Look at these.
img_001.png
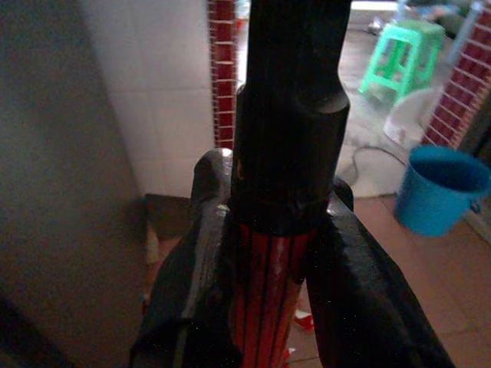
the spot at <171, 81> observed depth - 0.823 metres
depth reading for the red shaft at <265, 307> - 0.085 metres
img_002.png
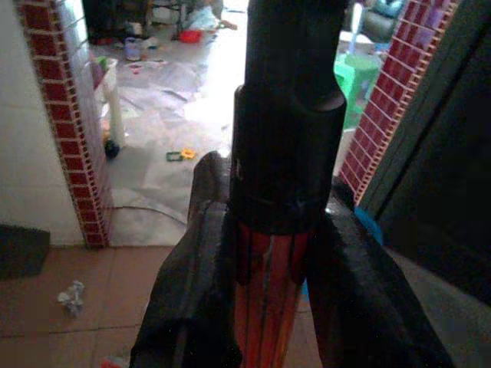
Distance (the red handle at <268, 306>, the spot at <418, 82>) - 0.894 metres
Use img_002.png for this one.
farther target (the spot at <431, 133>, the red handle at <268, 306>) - The spot at <431, 133>
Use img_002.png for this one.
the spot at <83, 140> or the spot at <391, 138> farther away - The spot at <391, 138>
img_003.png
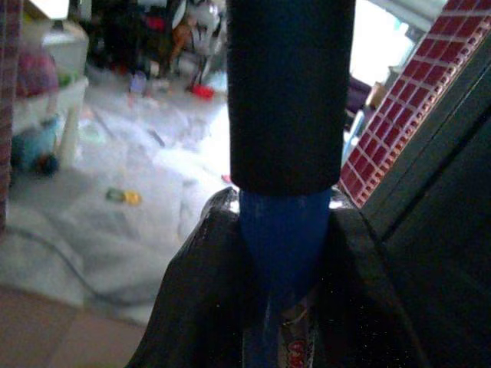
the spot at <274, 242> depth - 0.064 metres
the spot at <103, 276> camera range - 0.938 metres
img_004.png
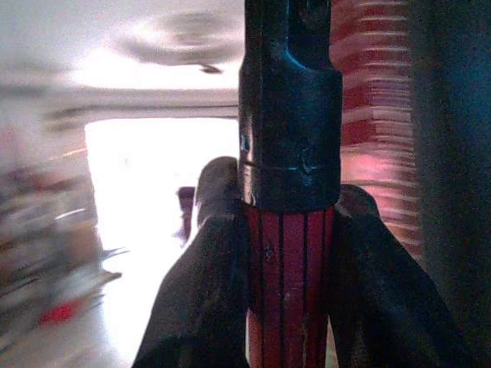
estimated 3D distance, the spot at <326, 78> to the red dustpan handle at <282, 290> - 0.046 metres
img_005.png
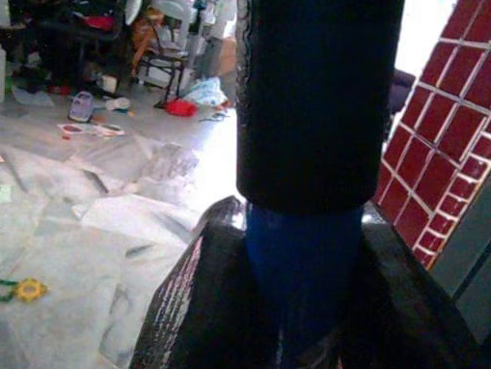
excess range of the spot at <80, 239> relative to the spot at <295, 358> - 1.163 metres
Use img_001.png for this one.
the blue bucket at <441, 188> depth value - 0.903 metres
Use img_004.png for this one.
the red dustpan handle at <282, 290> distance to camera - 0.078 metres
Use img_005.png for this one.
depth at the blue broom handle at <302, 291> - 0.066 metres
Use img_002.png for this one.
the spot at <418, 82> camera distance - 0.811 metres
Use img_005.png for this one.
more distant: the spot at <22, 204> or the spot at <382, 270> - The spot at <22, 204>
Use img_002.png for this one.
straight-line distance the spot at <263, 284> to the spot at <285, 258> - 0.012 metres
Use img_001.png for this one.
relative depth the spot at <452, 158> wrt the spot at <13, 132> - 0.692 metres
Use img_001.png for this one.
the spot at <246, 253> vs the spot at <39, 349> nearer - The spot at <246, 253>
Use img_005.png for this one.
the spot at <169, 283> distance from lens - 0.065 metres
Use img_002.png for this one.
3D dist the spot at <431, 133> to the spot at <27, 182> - 1.098 metres
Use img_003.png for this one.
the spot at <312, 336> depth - 0.075 metres
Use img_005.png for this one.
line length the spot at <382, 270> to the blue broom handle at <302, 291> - 0.014 metres
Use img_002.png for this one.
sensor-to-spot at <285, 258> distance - 0.076 metres
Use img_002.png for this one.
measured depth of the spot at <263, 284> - 0.083 metres
